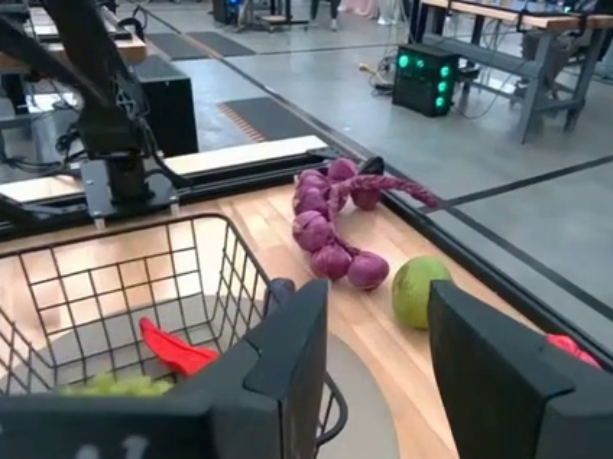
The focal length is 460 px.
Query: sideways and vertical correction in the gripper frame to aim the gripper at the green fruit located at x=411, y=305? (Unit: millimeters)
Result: right 72 and down 197
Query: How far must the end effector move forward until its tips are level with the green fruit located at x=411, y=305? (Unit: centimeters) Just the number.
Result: 33.8
